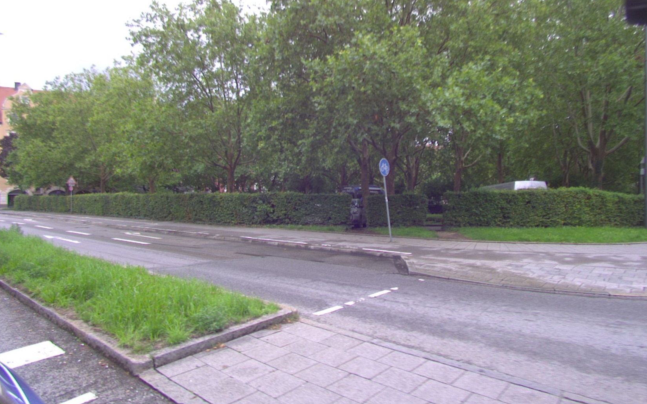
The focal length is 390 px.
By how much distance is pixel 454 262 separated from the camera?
31.5 feet

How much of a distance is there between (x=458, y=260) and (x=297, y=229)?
1048 cm

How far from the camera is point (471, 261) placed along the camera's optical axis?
9720 mm

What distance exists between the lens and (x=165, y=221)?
26.5m

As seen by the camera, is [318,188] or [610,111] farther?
[318,188]

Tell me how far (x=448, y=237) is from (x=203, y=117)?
1789 cm

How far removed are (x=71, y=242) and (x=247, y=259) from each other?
927 centimetres

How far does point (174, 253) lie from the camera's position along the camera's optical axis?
12086mm

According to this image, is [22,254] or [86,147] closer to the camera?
[22,254]

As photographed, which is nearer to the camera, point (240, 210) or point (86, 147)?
point (240, 210)

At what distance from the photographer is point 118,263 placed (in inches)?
384

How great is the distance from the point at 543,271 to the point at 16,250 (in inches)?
454

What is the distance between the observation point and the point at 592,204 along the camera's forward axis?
17453 mm

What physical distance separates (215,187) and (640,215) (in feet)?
222

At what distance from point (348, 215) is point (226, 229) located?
7.18 m

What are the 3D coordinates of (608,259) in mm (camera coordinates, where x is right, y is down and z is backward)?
(7203, 1412, -9812)

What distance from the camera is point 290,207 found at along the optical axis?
19868 millimetres

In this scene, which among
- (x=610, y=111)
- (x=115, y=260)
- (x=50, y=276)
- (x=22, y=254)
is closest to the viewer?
(x=50, y=276)

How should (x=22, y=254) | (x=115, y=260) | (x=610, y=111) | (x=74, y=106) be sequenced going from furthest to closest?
(x=74, y=106) > (x=610, y=111) > (x=115, y=260) > (x=22, y=254)

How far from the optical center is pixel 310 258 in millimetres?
11207

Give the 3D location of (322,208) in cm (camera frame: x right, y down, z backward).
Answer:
(-2, 31, -1928)

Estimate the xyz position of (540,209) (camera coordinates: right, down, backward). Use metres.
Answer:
(9.70, 0.31, -17.35)

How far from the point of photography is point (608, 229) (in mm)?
15835
